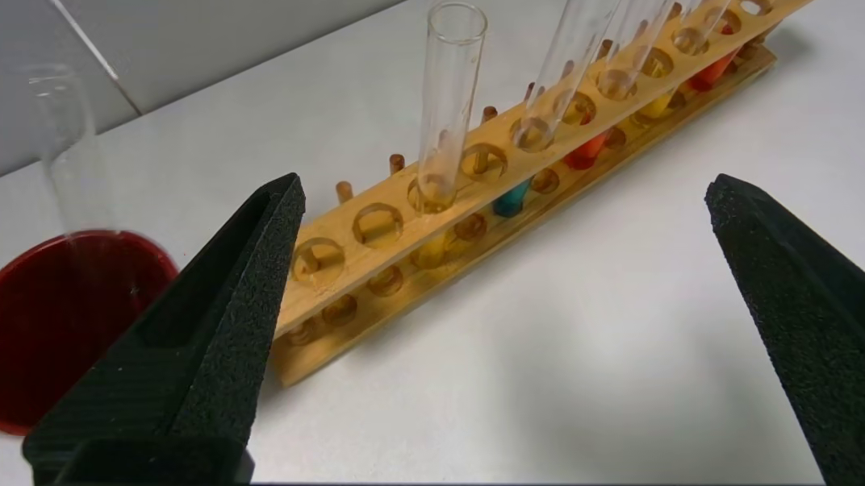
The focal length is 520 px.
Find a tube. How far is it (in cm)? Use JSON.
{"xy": [455, 38], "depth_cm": 15.7}
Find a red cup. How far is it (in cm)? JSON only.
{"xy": [64, 297], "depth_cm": 23.4}
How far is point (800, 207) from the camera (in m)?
0.350
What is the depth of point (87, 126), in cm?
33.7
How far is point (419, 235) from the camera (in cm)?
23.3
